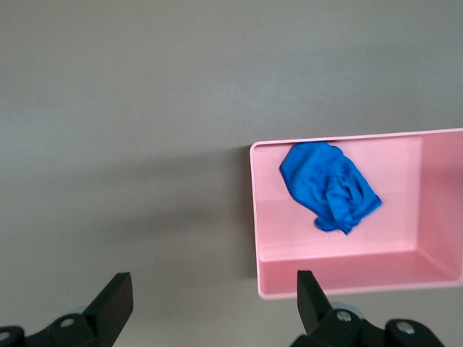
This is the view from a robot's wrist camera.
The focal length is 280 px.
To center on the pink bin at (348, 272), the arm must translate right.
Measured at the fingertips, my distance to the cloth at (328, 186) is 34.5 centimeters.
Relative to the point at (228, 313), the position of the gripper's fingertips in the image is higher.
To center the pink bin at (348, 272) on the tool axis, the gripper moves 20.9 centimeters to the right and 14.2 centimeters down.
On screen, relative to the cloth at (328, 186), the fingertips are lower.
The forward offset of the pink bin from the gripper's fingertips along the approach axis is 29.3 centimeters.
